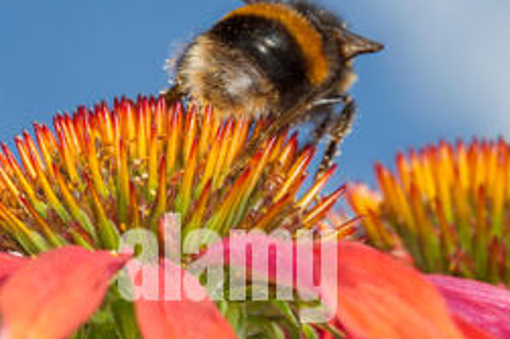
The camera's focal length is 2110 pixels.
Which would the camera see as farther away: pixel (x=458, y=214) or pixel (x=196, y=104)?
pixel (x=458, y=214)

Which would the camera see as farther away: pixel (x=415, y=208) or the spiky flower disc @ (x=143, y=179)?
pixel (x=415, y=208)

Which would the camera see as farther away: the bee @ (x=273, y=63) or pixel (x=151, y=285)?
bee @ (x=273, y=63)

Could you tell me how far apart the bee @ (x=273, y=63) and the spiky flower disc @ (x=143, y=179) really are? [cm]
3

